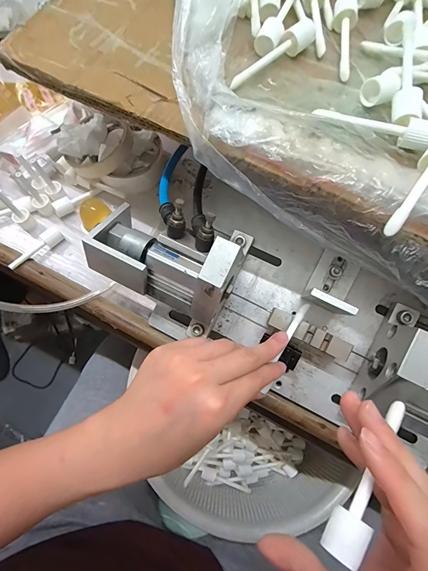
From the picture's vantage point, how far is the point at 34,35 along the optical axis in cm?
27.5

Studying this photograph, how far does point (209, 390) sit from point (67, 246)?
0.267 meters

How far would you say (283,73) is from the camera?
9.89 inches

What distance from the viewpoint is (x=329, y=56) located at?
257mm

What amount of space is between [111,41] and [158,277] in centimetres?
21.1

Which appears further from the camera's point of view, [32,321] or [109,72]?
[32,321]

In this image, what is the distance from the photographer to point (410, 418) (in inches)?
9.42

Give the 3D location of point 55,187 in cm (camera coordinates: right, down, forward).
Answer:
(-18.9, -11.7, 37.0)

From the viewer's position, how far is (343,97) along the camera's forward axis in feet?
0.787

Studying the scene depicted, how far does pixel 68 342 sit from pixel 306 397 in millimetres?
942

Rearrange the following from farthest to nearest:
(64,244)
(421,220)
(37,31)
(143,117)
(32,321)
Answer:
(32,321) → (64,244) → (37,31) → (143,117) → (421,220)

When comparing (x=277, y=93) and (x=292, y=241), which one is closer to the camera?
(x=277, y=93)

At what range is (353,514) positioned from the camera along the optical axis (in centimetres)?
15.4

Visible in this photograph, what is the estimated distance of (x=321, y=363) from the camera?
287 millimetres

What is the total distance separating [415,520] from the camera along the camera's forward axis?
13.3cm

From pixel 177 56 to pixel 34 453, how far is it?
0.298m

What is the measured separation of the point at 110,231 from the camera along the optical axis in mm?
283

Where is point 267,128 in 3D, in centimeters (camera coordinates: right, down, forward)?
(3.6, -10.6, 21.1)

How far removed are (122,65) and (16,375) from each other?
3.481 ft

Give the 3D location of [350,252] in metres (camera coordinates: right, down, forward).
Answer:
(0.101, -0.024, 0.230)

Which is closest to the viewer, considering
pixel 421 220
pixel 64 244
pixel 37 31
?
pixel 421 220

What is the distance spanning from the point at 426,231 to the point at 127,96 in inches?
9.33

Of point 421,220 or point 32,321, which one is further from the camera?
point 32,321
